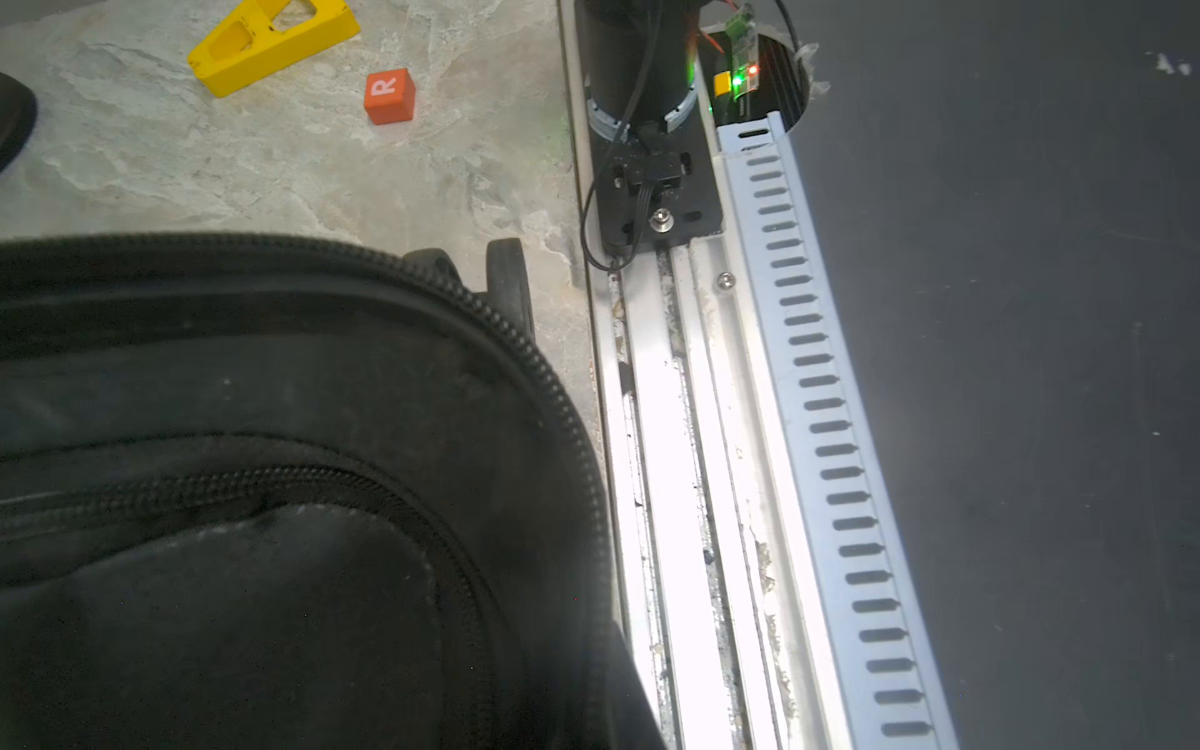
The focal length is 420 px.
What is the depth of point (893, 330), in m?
0.212
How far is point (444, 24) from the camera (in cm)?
32.4
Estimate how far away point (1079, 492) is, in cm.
18.4
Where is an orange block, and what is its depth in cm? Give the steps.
Pixel: (389, 100)
Endpoints: (364, 100), (415, 93)
Apparent size = √((415 − 364)² + (100 − 93)²) = 51 px
Real size ≈ 3.4 cm
Depth = focal length × real size / apparent size = 420 × 3.4 / 51 = 28.0 cm
